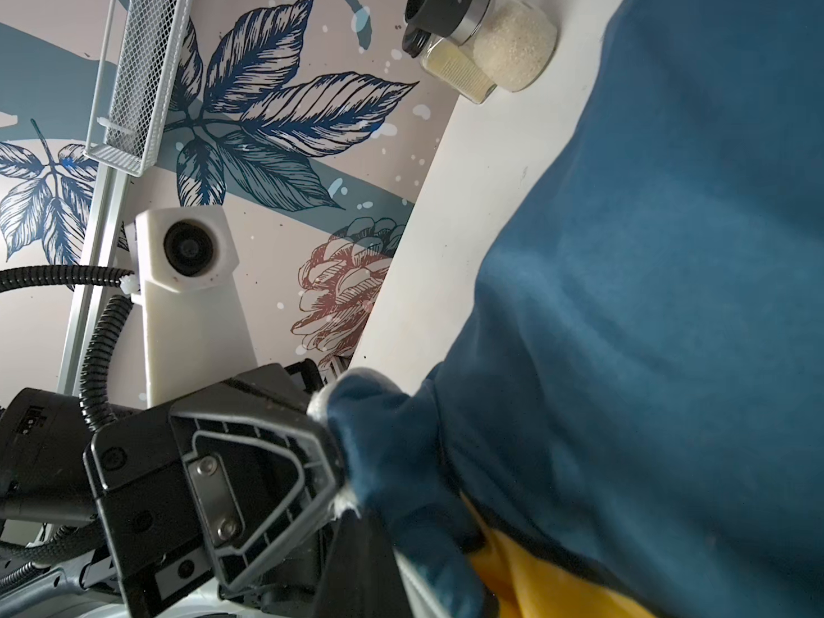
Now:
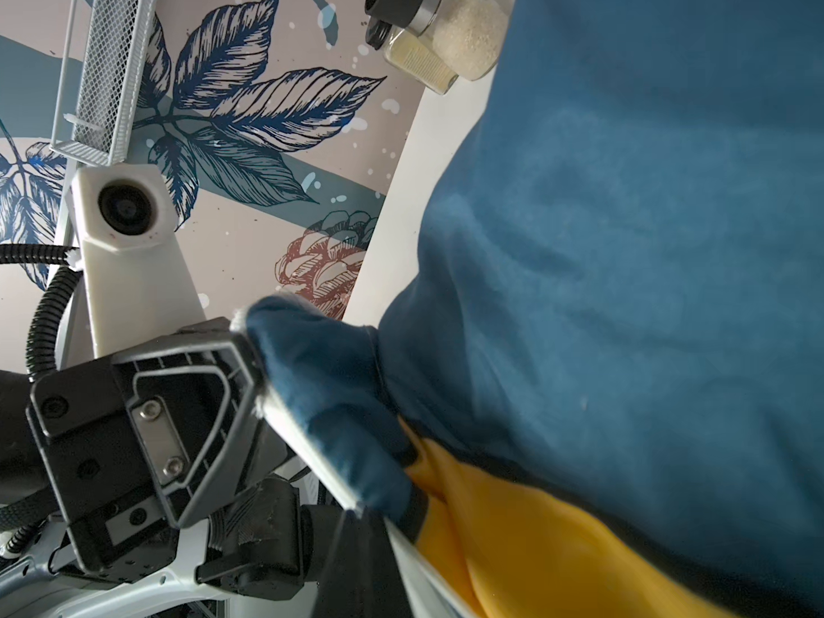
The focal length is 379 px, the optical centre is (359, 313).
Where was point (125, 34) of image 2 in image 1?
[160, 38]
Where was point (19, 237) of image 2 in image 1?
[49, 238]
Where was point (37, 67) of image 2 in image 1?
[72, 70]
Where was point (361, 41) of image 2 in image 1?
[395, 46]
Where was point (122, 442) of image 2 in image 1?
[175, 493]
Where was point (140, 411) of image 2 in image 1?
[197, 467]
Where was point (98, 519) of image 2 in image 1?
[148, 573]
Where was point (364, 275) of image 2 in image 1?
[389, 286]
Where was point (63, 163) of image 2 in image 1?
[94, 166]
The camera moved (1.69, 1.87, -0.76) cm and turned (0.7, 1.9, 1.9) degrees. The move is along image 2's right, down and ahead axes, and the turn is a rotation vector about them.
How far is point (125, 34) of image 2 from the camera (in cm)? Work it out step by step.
In image 1: (160, 38)
Lens distortion: small, but non-square pixels can throw off triangulation
Depth ≈ 41.0 cm
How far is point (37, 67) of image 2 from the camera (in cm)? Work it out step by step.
In image 1: (72, 70)
Lens distortion: small, but non-square pixels can throw off triangulation
Depth ≈ 42.9 cm
